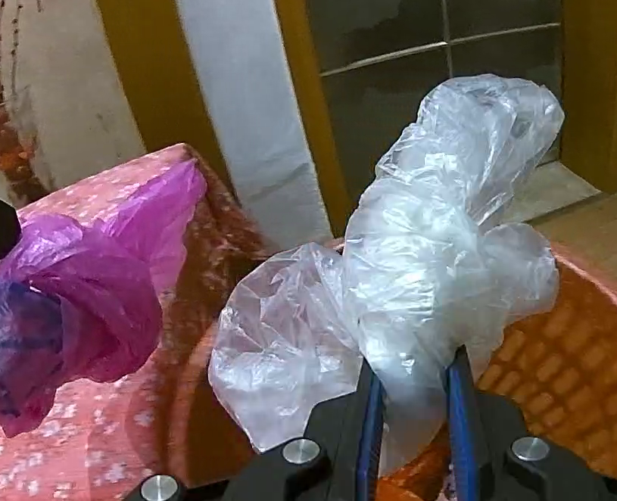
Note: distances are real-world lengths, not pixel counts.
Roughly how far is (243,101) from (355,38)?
0.45m

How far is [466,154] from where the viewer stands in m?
0.13

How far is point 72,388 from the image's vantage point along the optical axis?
275 millimetres

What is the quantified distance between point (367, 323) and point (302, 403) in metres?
0.03

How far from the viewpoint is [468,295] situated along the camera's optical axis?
10.8 cm

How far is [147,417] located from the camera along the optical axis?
9.62 inches

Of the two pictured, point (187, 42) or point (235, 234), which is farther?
point (187, 42)

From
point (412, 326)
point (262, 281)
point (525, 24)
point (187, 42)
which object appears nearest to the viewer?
point (412, 326)

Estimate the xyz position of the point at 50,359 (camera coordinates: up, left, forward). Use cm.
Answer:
(-3.5, 8.7, 13.4)

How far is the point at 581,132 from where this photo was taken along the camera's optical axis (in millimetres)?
1401

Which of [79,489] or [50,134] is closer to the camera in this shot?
[79,489]

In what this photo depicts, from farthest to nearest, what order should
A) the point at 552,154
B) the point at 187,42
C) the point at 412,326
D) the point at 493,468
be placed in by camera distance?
the point at 552,154 → the point at 187,42 → the point at 412,326 → the point at 493,468

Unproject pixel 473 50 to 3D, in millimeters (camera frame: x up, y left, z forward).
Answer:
(637, -494, 1311)

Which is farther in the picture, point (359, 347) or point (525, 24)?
point (525, 24)

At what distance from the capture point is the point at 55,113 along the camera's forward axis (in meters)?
0.90

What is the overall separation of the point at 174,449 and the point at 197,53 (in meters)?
0.87

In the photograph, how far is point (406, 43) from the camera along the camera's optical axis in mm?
1267

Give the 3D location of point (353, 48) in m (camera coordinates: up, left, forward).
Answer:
(0.575, -0.108, 1.249)

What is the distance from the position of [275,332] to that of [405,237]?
0.150ft

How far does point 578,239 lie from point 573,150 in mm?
417

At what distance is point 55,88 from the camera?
870mm

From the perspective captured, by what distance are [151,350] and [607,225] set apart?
59.35 inches

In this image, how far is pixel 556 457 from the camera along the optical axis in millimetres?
66
